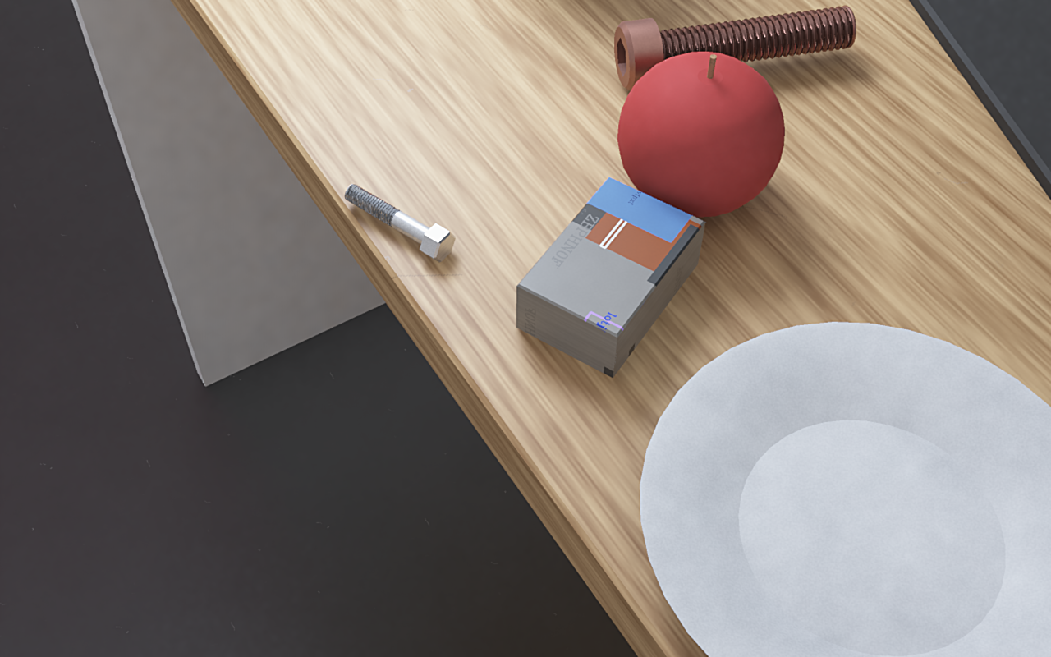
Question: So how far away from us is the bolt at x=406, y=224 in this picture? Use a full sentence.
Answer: Along the camera's viewing axis, the bolt at x=406, y=224 is 51.9 cm out.

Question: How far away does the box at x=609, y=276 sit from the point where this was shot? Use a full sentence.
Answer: The distance from the camera to the box at x=609, y=276 is 48.0 cm.

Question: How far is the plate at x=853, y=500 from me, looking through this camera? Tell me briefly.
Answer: The depth at the plate at x=853, y=500 is 44.9 cm.

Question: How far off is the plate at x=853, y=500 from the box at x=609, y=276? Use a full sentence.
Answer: A string stretched from the box at x=609, y=276 to the plate at x=853, y=500 would measure 12.1 cm.

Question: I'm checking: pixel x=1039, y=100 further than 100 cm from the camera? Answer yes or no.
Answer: no

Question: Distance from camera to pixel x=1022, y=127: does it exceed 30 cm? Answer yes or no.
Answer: yes

